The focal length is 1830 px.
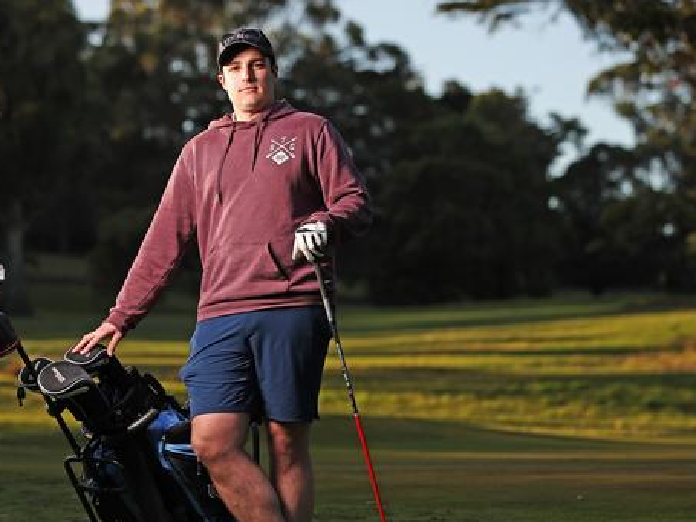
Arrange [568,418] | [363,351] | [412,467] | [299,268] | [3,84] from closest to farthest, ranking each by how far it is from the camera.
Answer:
[299,268], [412,467], [568,418], [363,351], [3,84]

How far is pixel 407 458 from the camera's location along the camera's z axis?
17.0 m

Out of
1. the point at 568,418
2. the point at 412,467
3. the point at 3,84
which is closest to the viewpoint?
the point at 412,467

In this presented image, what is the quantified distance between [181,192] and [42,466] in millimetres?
9023

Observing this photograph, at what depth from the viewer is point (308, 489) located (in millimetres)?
6345

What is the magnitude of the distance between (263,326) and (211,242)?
40cm

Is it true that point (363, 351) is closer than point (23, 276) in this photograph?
Yes

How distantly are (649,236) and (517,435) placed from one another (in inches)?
1384

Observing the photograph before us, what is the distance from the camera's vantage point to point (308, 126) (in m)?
6.26

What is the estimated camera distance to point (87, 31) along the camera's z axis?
71673 mm

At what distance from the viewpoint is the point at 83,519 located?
35.1ft

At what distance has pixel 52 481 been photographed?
13.2m

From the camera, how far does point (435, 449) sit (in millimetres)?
18832

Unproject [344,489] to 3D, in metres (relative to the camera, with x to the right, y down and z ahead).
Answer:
(-0.02, 1.59, 12.79)

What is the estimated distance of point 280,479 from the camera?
20.7ft

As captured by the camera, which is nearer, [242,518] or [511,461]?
[242,518]

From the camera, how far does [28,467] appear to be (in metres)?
14.7

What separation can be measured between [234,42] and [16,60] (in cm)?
6310

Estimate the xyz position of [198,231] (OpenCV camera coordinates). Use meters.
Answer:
(-0.54, -0.10, 6.52)

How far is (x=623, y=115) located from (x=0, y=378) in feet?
76.5

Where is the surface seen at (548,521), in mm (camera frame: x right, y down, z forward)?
(1158, 1503, 10600)

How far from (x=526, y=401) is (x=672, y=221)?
23.6 m

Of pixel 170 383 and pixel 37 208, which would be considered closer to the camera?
pixel 170 383
